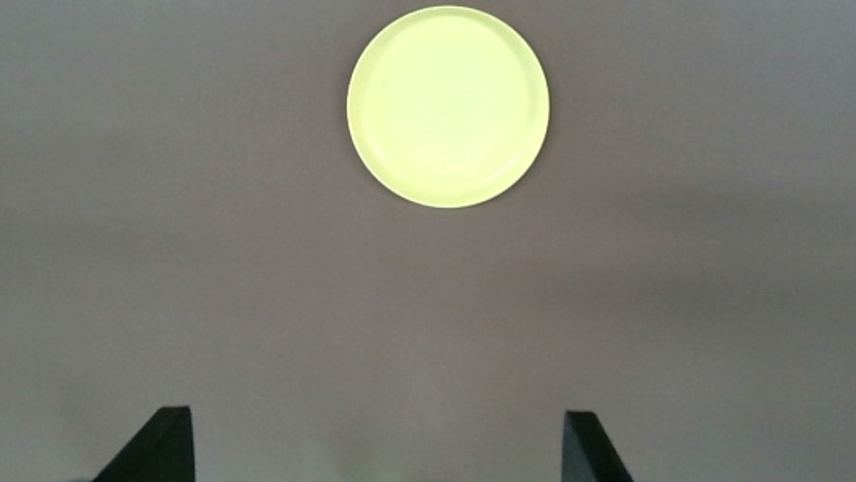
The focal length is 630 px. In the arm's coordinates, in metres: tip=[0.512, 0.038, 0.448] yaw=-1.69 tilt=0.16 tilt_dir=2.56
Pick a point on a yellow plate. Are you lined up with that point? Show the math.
Yellow plate: pixel (446, 93)
Where the gripper would land: (443, 140)
Error right in the picture ≈ 0.004 m
Error up in the picture ≈ 0.045 m
Picture right, in the arm's axes = (cos(yaw), sin(yaw)) = (cos(-1.69), sin(-1.69)) = (-0.119, -0.993)
Picture up, in the arm's axes = (-sin(yaw), cos(yaw)) = (0.993, -0.119)
Move = error right * picture right + error up * picture up = 0.004 * (-0.119, -0.993) + 0.045 * (0.993, -0.119) = (0.044, -0.009) m
Target = tip + move = (0.512, 0.038) + (0.044, -0.009) = (0.556, 0.029) m
Length of the move = sqrt(0.044^2 + (-0.009)^2) = 0.045 m
Lined up (within 0.02 m)? 0.045 >= 0.02, so no
